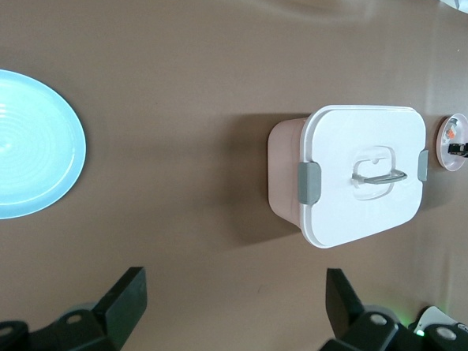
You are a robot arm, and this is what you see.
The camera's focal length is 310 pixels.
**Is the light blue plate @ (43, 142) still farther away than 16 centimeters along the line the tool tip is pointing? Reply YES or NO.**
YES

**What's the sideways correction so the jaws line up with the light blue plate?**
My estimate is 27.4 centimeters left.

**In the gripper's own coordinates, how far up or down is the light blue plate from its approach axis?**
I'd say 7.7 centimeters up.

